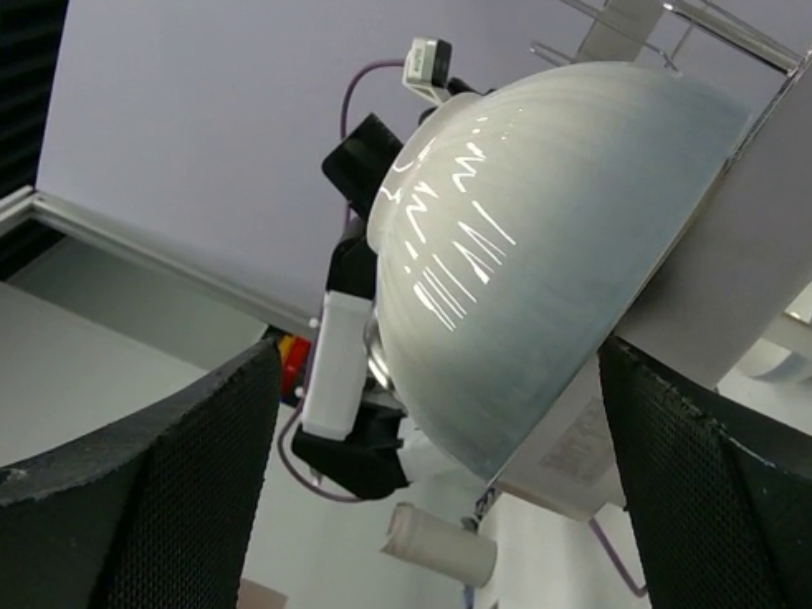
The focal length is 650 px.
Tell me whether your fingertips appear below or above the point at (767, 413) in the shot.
above
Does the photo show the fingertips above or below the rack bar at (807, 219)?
below
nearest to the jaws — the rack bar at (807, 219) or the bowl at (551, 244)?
the bowl
